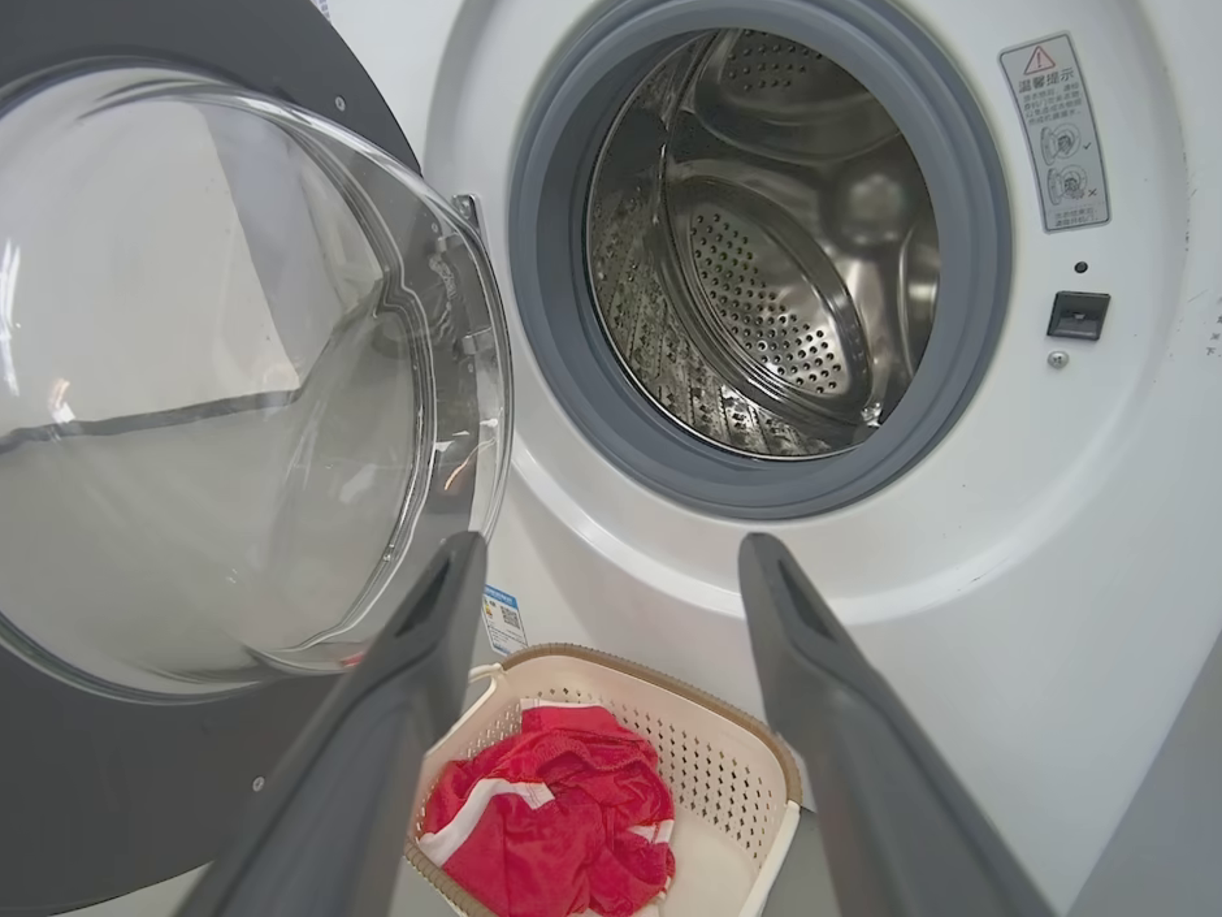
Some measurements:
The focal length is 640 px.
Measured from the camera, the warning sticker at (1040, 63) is 260 millimeters away.
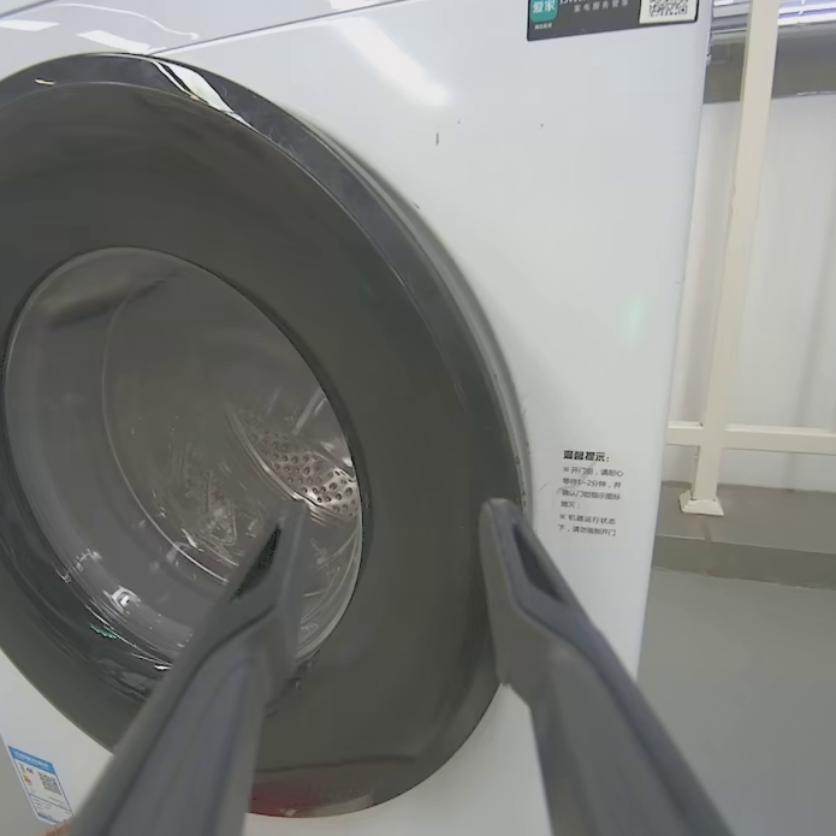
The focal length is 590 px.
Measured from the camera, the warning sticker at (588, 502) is 301 millimeters away.
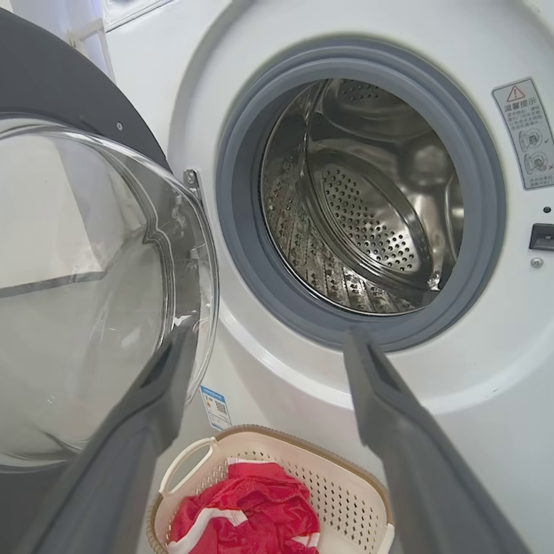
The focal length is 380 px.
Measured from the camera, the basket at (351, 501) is 503 millimeters away.
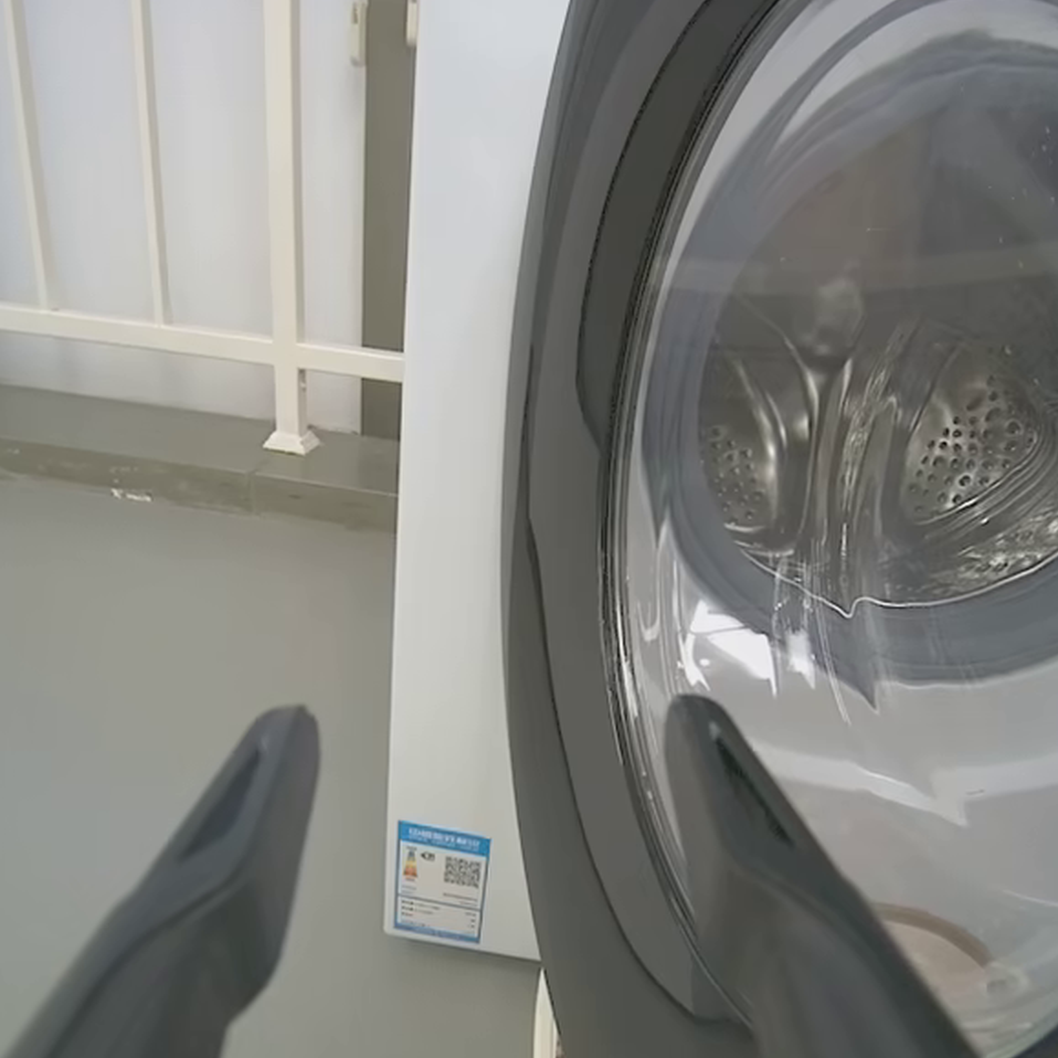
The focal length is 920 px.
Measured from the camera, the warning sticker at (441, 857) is 629 millimeters away.
